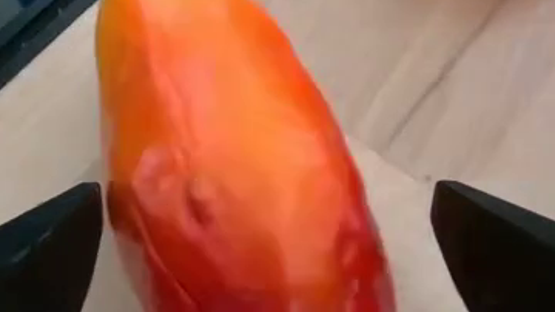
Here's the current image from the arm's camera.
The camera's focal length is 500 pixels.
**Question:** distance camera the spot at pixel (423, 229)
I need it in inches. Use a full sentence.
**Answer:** Looking through the camera, the spot at pixel (423, 229) is about 5.9 in away.

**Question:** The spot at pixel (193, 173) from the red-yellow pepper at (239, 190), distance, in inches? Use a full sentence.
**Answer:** A string stretched from the spot at pixel (193, 173) to the red-yellow pepper at (239, 190) would measure 0.4 in.

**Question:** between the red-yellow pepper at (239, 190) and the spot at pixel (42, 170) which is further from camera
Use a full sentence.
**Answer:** Looking at the red-yellow pepper at (239, 190) and the spot at pixel (42, 170), the one further back is the spot at pixel (42, 170).

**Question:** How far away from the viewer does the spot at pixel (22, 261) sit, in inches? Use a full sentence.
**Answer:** Along the camera's viewing axis, the spot at pixel (22, 261) is 2.7 in out.

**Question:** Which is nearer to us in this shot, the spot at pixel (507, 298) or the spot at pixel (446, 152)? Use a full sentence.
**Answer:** In the comparison between the spot at pixel (507, 298) and the spot at pixel (446, 152), the closer to the camera is the spot at pixel (507, 298).

